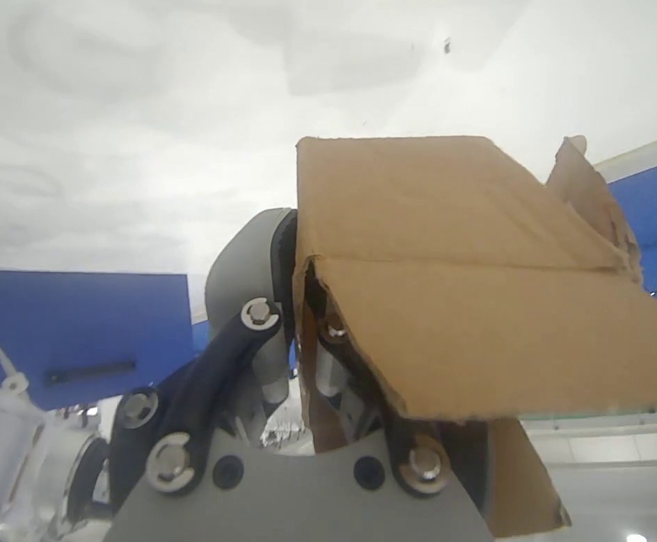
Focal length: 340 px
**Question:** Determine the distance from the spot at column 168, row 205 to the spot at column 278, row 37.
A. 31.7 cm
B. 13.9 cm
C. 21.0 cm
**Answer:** C. 21.0 cm

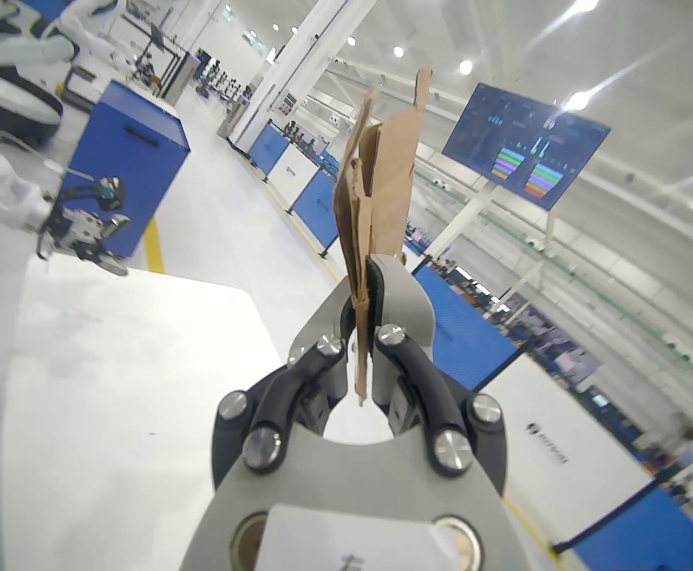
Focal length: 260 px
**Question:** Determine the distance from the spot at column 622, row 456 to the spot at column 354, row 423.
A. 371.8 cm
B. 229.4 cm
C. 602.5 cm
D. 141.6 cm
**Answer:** B. 229.4 cm

